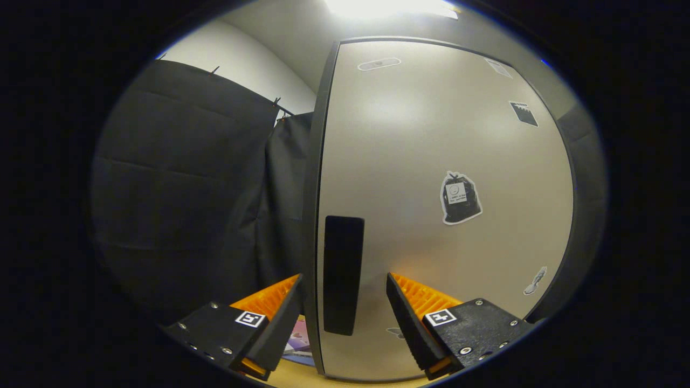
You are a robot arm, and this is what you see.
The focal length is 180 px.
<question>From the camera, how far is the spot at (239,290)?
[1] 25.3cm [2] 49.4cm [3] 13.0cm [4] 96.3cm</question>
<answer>2</answer>
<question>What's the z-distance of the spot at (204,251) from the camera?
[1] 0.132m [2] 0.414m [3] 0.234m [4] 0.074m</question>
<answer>2</answer>
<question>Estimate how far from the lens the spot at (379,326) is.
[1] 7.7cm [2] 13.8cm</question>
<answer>2</answer>
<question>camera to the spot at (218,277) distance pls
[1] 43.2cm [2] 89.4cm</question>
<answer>1</answer>
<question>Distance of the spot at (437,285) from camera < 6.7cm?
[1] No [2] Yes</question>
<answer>1</answer>
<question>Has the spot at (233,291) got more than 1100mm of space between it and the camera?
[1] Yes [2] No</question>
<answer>2</answer>
